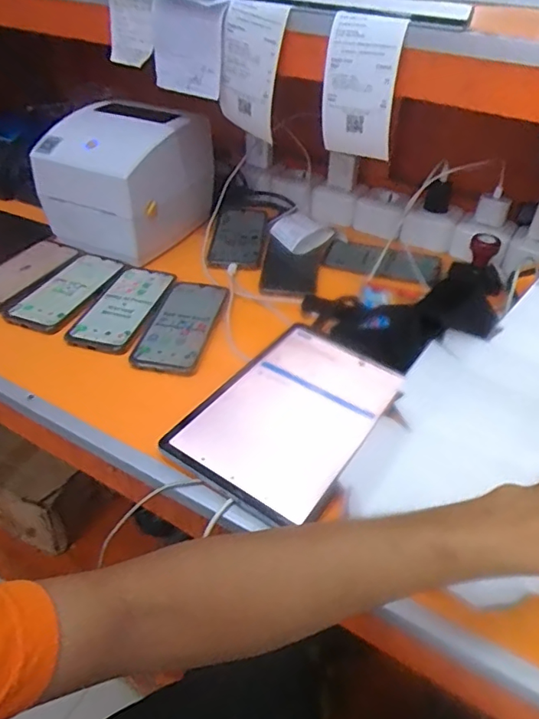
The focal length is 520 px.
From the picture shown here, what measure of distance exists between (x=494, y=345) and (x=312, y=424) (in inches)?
9.94

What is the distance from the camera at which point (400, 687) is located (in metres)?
0.900

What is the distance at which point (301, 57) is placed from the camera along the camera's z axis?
616 millimetres

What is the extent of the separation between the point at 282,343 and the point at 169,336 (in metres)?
0.136

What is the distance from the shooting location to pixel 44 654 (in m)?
0.272

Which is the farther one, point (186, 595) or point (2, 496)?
point (2, 496)

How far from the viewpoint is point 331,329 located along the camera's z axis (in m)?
0.634

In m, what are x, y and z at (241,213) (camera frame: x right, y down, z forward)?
(-0.046, -0.238, 0.854)

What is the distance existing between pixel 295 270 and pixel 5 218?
500mm

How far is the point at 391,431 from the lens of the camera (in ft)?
1.736

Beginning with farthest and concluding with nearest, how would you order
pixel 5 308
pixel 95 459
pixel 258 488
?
pixel 5 308
pixel 95 459
pixel 258 488

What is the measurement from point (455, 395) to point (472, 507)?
26.4 cm

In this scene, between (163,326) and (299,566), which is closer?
(299,566)

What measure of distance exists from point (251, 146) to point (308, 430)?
1.795ft

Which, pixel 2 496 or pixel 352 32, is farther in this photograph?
pixel 2 496

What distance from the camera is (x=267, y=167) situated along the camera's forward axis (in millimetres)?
932

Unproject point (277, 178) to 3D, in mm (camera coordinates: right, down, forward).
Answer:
(14, -321, 929)

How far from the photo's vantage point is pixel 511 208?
76.4 cm

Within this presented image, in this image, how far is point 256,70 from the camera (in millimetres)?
599

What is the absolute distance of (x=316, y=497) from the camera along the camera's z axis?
0.464 m

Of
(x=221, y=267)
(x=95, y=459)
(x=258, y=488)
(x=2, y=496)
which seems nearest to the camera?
(x=258, y=488)

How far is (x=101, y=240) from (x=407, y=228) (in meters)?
0.467

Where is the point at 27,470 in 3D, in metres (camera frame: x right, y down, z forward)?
(-0.538, 0.246, 1.164)
